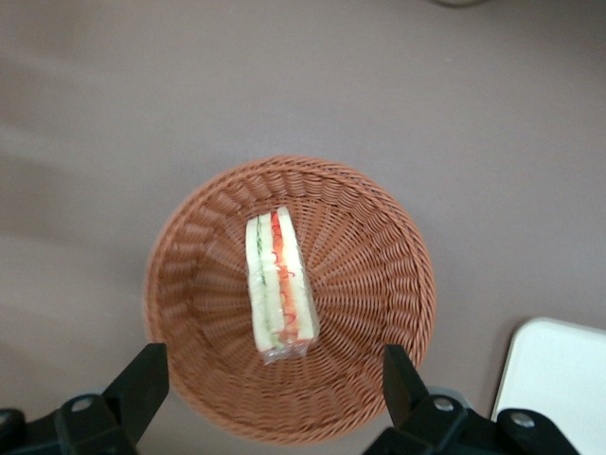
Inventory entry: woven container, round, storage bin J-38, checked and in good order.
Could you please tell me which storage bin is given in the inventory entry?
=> The storage bin given is J-38.
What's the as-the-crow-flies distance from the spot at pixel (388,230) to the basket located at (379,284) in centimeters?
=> 6.8 cm
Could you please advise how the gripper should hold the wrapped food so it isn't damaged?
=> Gently, without squeezing it
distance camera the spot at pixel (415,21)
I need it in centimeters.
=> 41.5 cm
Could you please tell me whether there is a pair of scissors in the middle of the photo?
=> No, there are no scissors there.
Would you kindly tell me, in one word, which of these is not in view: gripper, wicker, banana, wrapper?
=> Banana
